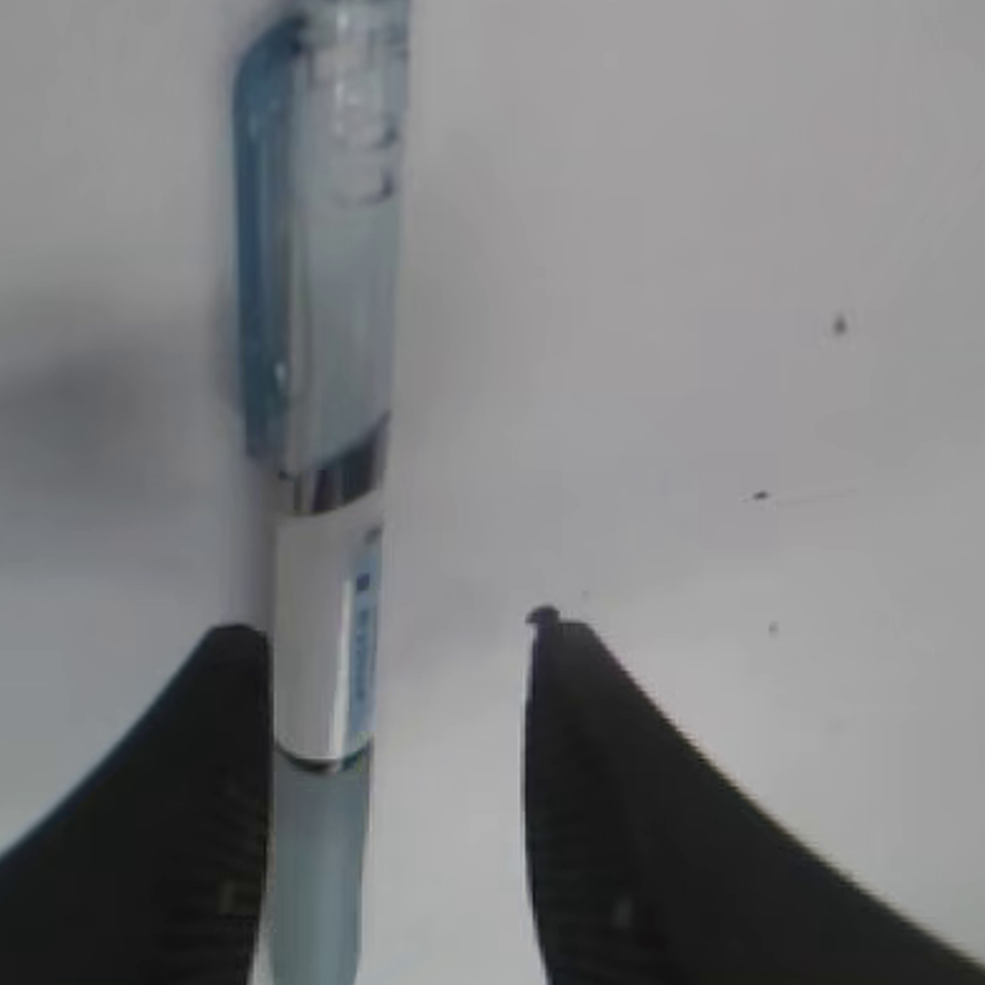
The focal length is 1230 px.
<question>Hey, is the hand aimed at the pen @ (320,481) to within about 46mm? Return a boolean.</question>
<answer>True</answer>
